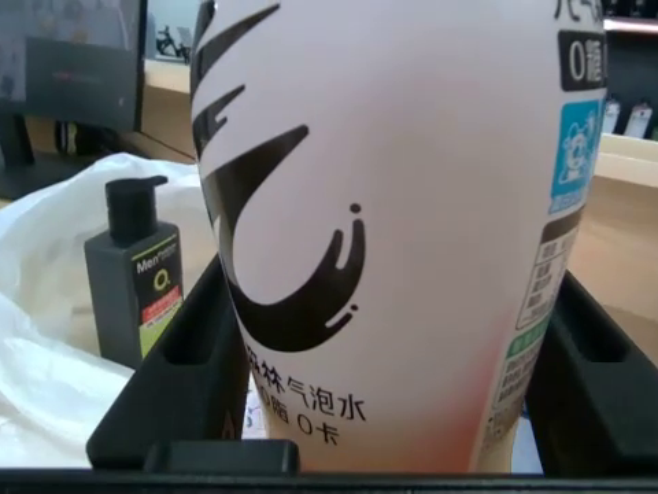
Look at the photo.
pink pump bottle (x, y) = Not in view.
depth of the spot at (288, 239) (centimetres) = 6.3
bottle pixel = (390, 218)
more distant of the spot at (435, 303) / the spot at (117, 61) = spot at (117, 61)
